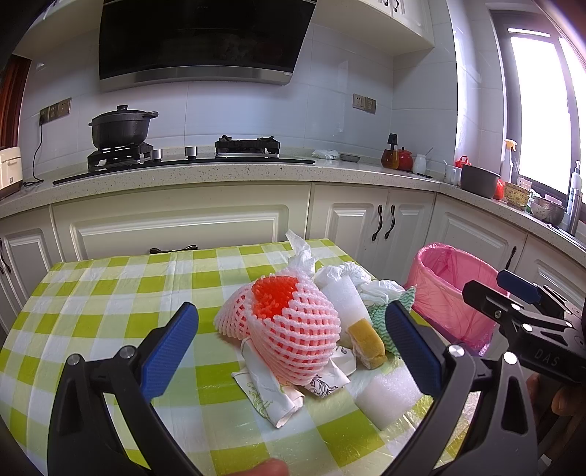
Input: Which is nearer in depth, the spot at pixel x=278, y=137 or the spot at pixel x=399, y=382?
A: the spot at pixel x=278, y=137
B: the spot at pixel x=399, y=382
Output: B
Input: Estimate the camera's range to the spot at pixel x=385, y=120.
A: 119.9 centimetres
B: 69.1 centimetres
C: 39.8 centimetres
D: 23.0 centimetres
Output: A
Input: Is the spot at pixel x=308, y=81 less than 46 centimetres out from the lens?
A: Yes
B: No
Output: B
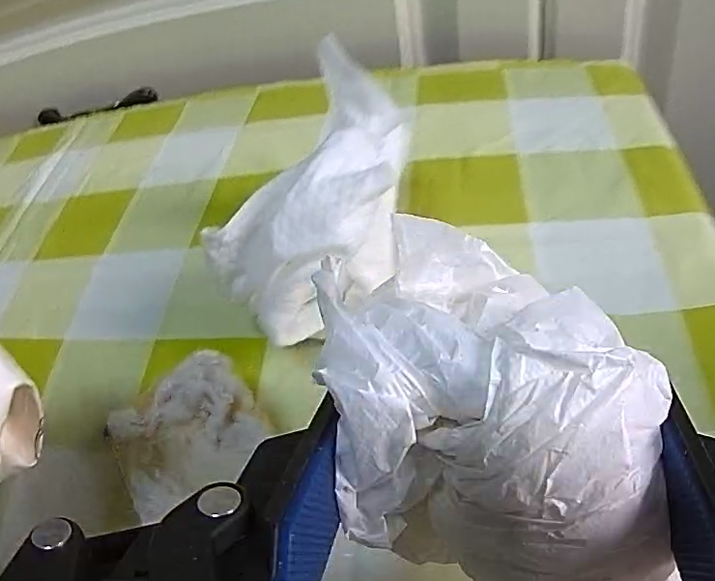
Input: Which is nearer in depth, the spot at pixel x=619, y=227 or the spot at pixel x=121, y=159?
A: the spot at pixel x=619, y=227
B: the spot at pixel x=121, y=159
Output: A
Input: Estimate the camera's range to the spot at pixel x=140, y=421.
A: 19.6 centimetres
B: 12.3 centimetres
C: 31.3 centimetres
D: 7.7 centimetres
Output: A
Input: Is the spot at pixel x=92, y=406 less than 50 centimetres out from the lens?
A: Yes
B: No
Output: A
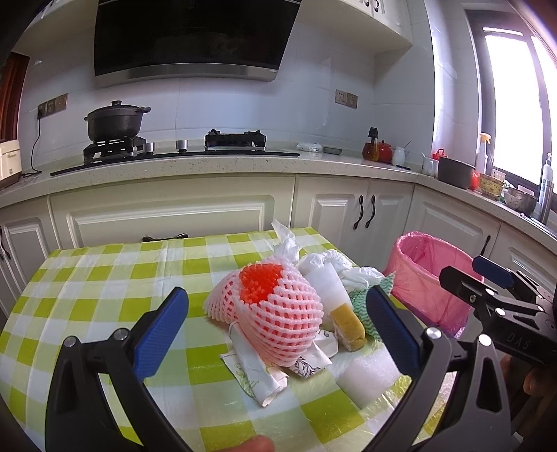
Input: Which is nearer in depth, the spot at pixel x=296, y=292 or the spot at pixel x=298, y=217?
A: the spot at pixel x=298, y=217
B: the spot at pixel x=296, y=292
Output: B
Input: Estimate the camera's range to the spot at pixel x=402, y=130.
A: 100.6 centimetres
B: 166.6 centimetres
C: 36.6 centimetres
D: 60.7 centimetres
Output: A
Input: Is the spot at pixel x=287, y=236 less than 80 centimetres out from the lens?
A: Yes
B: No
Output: A
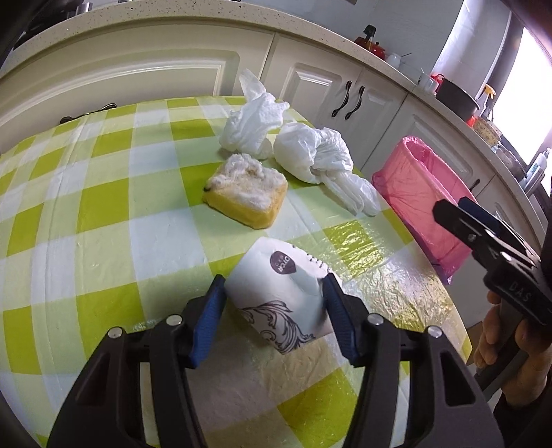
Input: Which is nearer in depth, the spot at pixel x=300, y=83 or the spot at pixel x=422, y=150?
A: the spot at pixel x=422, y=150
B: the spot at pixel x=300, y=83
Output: A
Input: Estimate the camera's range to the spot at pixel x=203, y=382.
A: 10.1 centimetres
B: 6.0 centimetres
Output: A
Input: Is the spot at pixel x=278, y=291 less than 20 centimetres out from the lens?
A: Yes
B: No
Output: A
